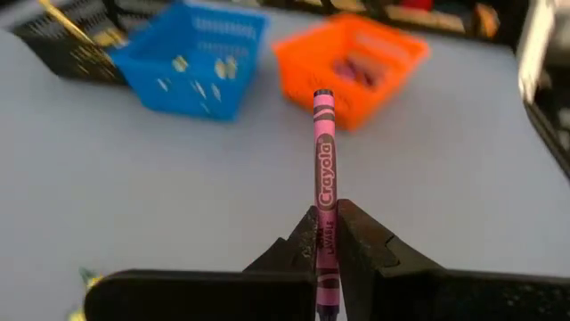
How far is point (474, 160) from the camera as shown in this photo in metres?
0.283

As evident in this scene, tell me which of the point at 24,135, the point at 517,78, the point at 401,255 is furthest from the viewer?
the point at 517,78

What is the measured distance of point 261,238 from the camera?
20.2 centimetres

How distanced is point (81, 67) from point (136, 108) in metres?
0.069

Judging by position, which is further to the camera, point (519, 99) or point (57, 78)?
point (519, 99)

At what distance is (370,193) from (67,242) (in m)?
0.221

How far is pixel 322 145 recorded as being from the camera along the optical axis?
10.4 centimetres

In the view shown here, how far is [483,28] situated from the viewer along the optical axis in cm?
47.5

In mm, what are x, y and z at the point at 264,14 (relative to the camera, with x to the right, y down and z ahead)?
(-38, -242, 468)

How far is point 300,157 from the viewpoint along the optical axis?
26.1cm

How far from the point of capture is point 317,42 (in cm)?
32.7

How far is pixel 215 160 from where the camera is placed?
0.248m

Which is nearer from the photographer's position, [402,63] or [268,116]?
[268,116]

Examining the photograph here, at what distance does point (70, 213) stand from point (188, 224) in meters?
0.082

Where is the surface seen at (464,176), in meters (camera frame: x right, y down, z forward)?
(0.164, 0.013, 0.266)

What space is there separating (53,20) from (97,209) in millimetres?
233

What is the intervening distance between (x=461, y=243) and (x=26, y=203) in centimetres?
31.8

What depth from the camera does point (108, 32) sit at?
36.9 centimetres

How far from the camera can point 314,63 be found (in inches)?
13.46

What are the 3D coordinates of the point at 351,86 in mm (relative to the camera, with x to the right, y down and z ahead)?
(54, -65, 245)

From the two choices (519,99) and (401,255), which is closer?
(401,255)

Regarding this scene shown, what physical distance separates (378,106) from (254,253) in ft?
0.733

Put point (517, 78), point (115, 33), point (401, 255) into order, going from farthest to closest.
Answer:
point (517, 78) > point (115, 33) > point (401, 255)
